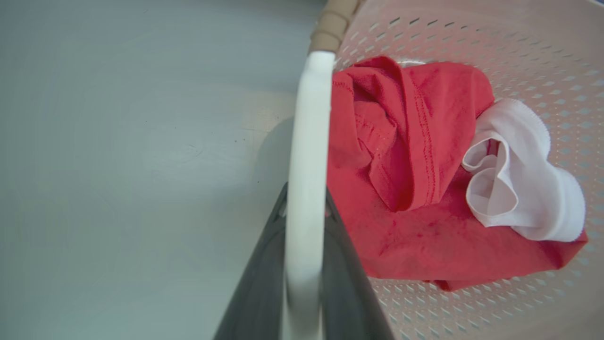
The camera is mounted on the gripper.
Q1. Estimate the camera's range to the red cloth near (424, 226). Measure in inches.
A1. 7.3 inches

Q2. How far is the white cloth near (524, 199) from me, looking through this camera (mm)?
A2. 169 millimetres

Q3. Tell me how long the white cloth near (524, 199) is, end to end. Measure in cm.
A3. 10.7 centimetres

